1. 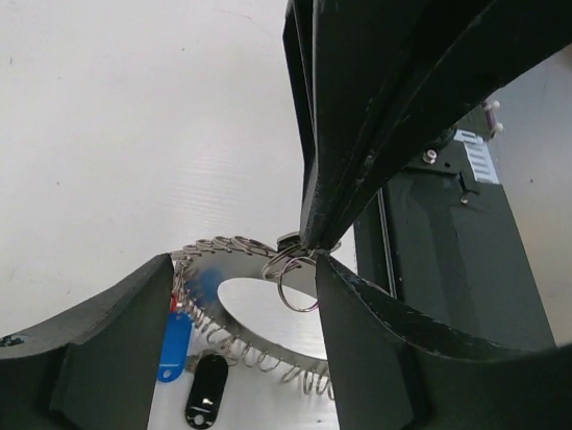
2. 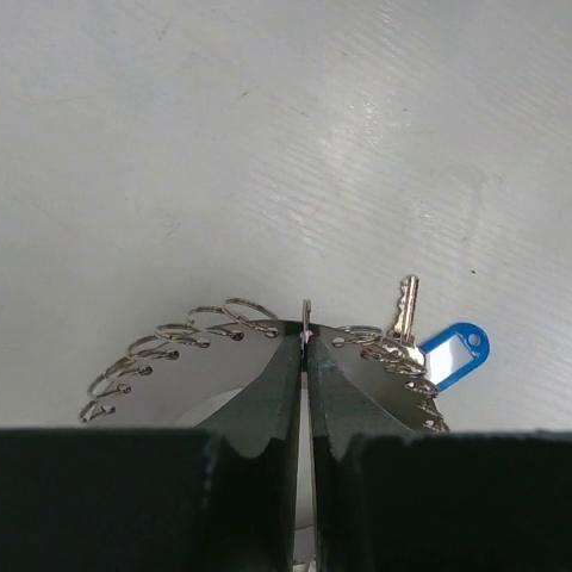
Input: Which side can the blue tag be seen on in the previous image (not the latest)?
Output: left
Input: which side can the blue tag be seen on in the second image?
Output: right
